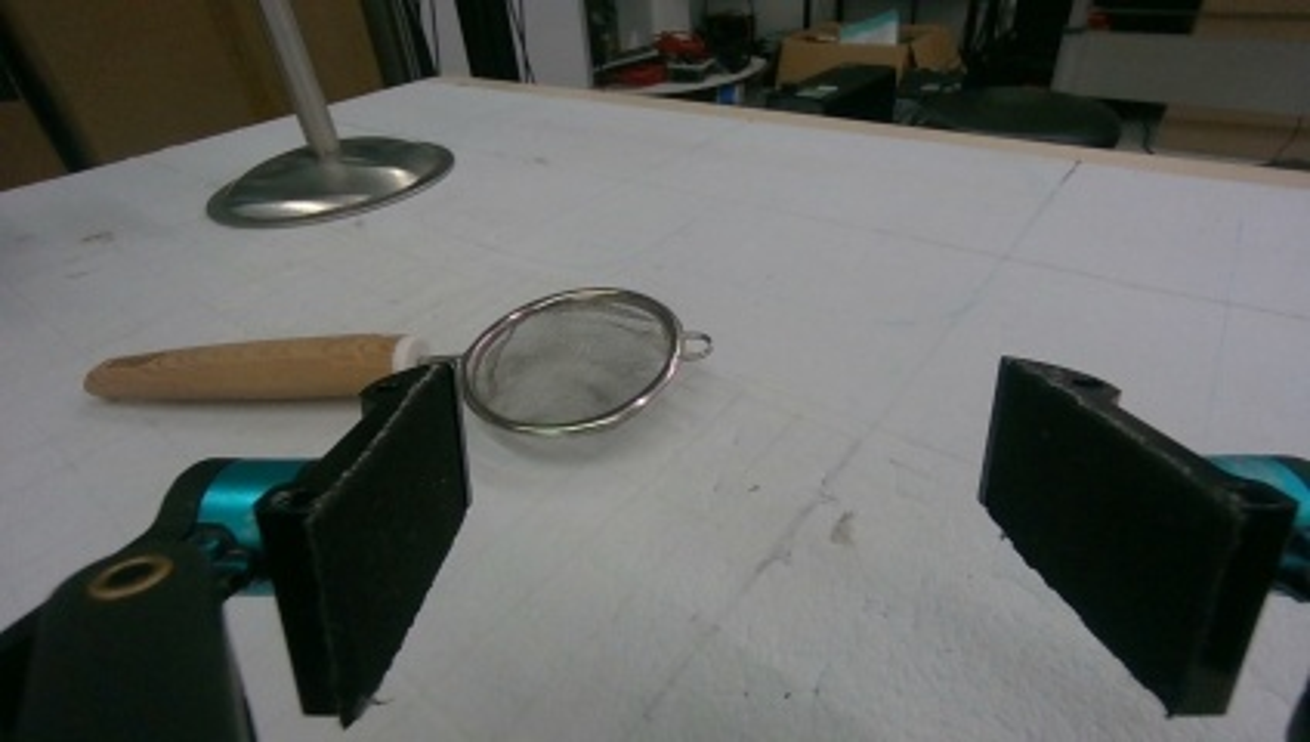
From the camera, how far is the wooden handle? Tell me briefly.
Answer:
The distance from the camera to the wooden handle is 21.7 cm.
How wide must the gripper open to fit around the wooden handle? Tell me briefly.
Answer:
The estimated width of the wooden handle is 1.9 cm.
